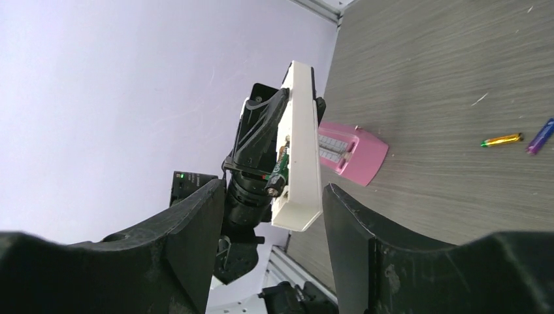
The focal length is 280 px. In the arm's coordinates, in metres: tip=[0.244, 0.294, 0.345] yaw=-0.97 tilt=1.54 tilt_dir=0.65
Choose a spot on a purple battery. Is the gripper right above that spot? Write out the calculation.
Purple battery: pixel (536, 145)
Going straight down, the gripper lands at: (293, 195)
Gap right in the picture ≈ 0.029 m
Gap up in the picture ≈ 0.125 m
Picture right, in the arm's axes = (cos(yaw), sin(yaw)) = (cos(-0.97), sin(-0.97)) = (0.565, -0.825)
Picture up, in the arm's axes = (-sin(yaw), cos(yaw)) = (0.825, 0.565)
Move = gap right × picture right + gap up × picture up = 0.029 × (0.565, -0.825) + 0.125 × (0.825, 0.565) = (0.120, 0.047) m
New position = tip + move = (0.244, 0.294) + (0.120, 0.047) = (0.364, 0.341) m
Length of the move = √(0.120² + 0.047²) = 0.129 m
Lined up (within 0.02 m)? 0.129 ≥ 0.02, so no
